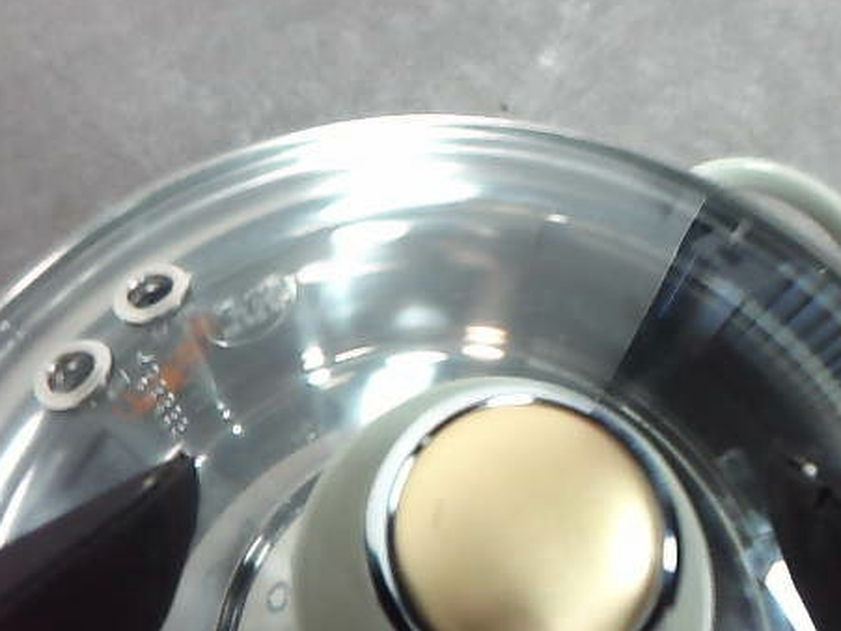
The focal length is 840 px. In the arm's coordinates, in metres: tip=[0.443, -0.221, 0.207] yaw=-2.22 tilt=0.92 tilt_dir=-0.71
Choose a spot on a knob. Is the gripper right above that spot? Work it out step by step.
Knob: pixel (523, 538)
Where the gripper would land: (482, 477)
Error right in the image ≈ 0.005 m
Error up in the image ≈ -0.011 m
Image right, in the arm's axes = (cos(yaw), sin(yaw)) = (cos(-2.22), sin(-2.22)) = (-0.605, -0.797)
Image up, in the arm's axes = (-sin(yaw), cos(yaw)) = (0.797, -0.605)
Move = error right · image right + error up · image up = 0.005 · (-0.605, -0.797) + (-0.011) · (0.797, -0.605) = (-0.012, 0.003) m
Target = tip + move = (0.443, -0.221) + (-0.012, 0.003) = (0.431, -0.218) m
Length of the move = √((-0.012)² + 0.003²) = 0.012 m
Lined up (within 0.02 m)? 0.012 < 0.02, so yes
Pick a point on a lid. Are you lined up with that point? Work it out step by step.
Lid: pixel (433, 247)
Where the gripper would land: (482, 477)
Error right in the image ≈ -0.009 m
Error up in the image ≈ 0.088 m
Image right, in the arm's axes = (cos(yaw), sin(yaw)) = (cos(-2.22), sin(-2.22)) = (-0.605, -0.797)
Image up, in the arm's axes = (-sin(yaw), cos(yaw)) = (0.797, -0.605)
Move = error right · image right + error up · image up = -0.009 · (-0.605, -0.797) + 0.088 · (0.797, -0.605) = (0.076, -0.046) m
Target = tip + move = (0.443, -0.221) + (0.076, -0.046) = (0.519, -0.267) m
Length of the move = √(0.076² + (-0.046)²) = 0.089 m
Lined up (within 0.02 m)? 0.089 ≥ 0.02, so no
